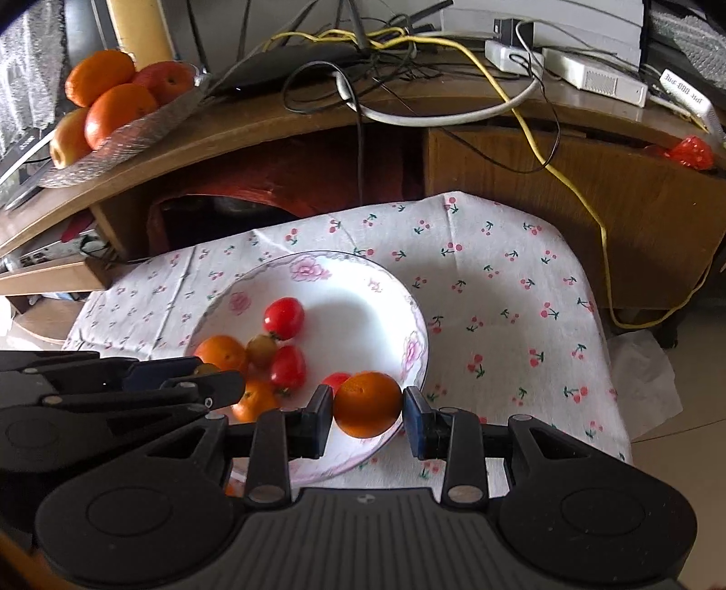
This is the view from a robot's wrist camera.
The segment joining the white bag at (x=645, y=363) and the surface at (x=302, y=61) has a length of 71.6 centimetres.
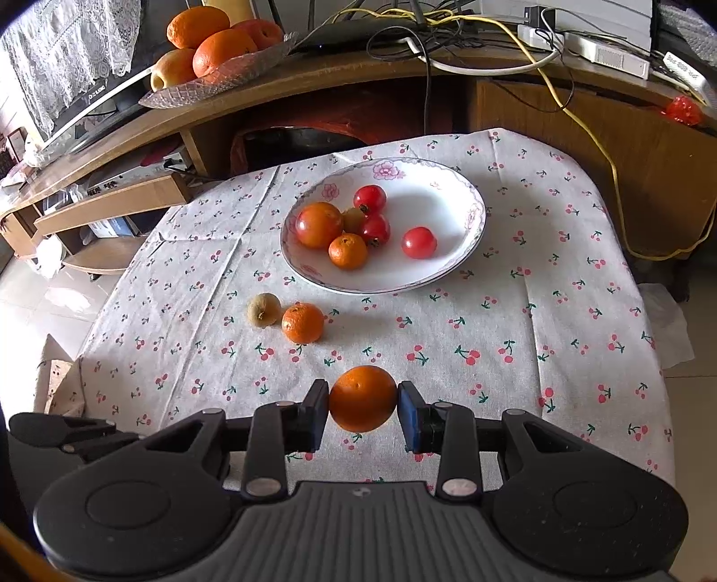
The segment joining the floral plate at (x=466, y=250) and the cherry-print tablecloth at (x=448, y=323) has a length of 5.6 centimetres.
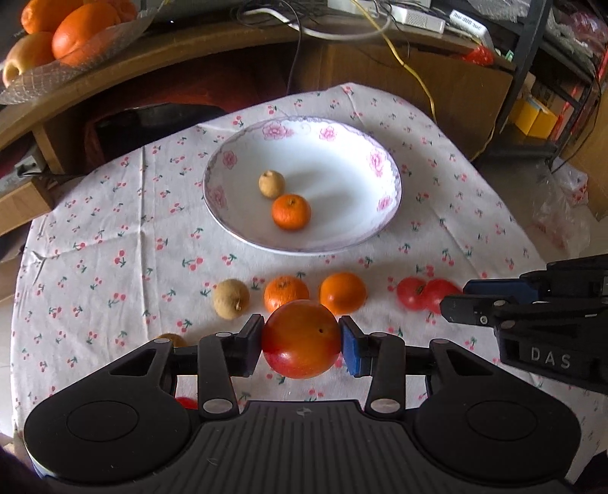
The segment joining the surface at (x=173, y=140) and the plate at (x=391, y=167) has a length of 26.8 centimetres.
